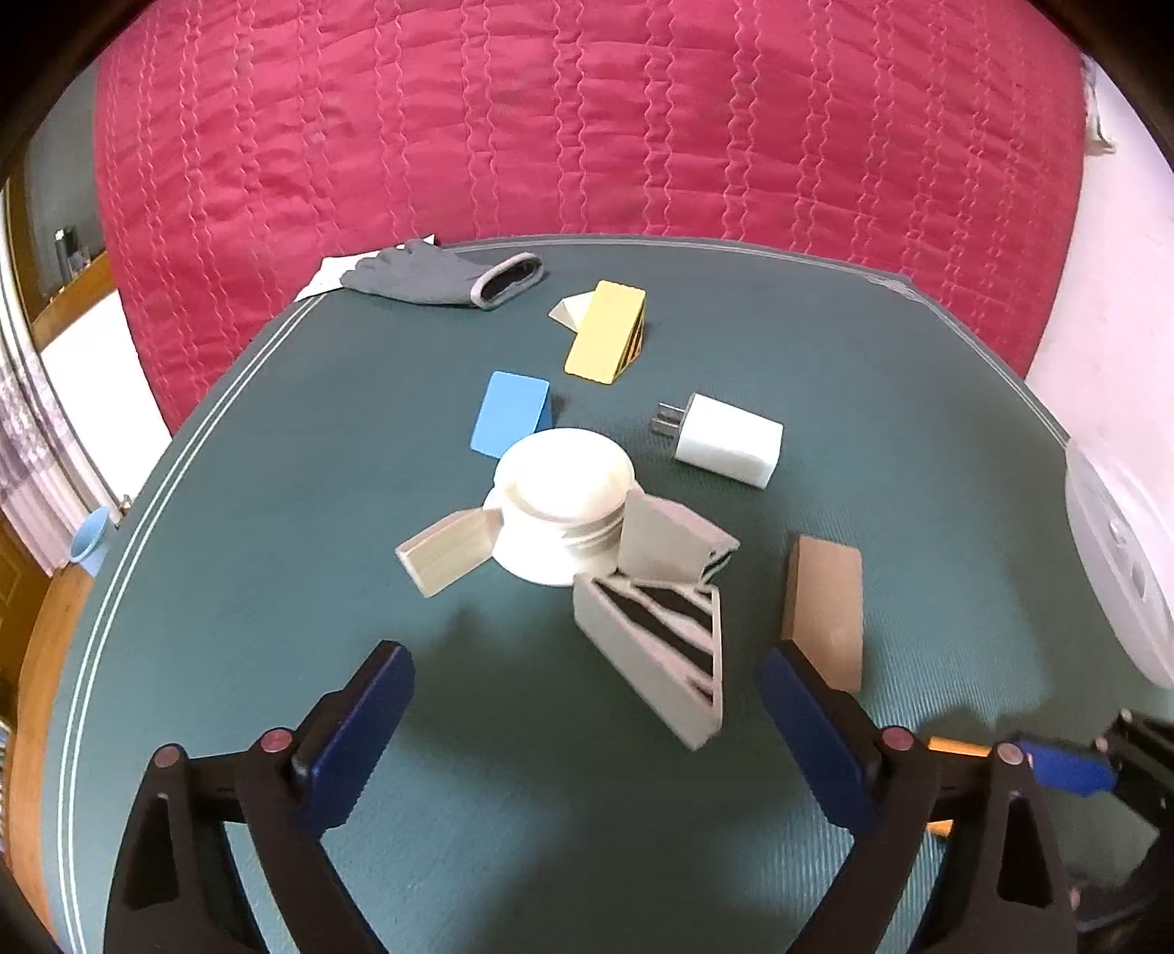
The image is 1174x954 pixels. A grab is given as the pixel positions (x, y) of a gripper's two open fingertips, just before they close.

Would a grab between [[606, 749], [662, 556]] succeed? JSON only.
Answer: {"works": false, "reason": "slips"}

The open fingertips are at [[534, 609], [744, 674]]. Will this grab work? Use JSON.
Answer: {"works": true}

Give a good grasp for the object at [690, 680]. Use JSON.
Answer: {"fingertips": [[568, 587], [729, 755]]}

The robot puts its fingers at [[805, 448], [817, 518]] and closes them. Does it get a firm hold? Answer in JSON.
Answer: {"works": false, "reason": "misses"}

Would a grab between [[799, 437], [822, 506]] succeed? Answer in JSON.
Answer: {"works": false, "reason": "misses"}

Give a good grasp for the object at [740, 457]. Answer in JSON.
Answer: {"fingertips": [[643, 458], [789, 440]]}

